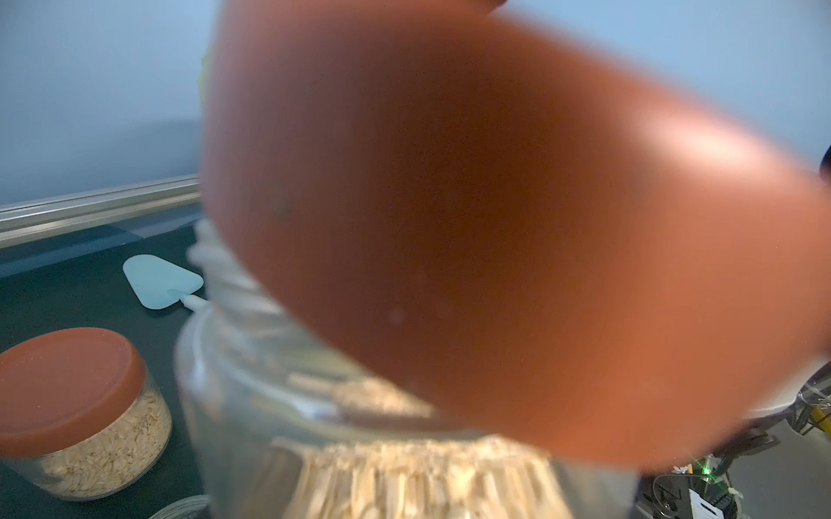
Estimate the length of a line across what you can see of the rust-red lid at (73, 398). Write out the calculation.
Real span ≈ 7.7 cm
Endpoints: (73, 328), (73, 444)
Span in pixels = 444 − 328 = 116 px
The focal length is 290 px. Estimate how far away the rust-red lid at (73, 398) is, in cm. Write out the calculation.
Distance = focal length × real span ÷ span in pixels = 290 × 7.7 ÷ 116 = 19.2 cm
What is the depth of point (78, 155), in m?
0.346
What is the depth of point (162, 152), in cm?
41.4
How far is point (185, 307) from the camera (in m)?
0.365
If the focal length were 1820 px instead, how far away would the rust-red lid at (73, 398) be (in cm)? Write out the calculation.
Distance = focal length × real span ÷ span in pixels = 1820 × 7.7 ÷ 116 = 120.8 cm
